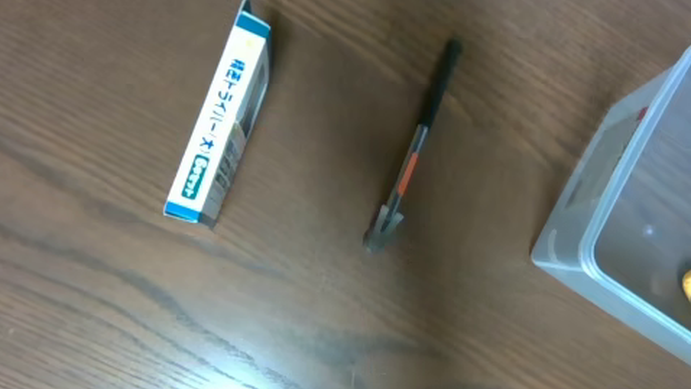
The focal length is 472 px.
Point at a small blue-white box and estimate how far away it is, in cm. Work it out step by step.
Position in the image: (220, 114)
Edges: (188, 222), (264, 21)
Apparent size = √((264 - 188)² + (222 - 21)²) = 215 px
Physical size ≈ 13.6 cm
Depth = focal length · physical size / apparent size = 472 · 13.6 / 215 = 29.9 cm
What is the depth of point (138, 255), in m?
0.350
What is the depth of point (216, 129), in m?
0.287
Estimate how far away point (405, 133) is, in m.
0.380
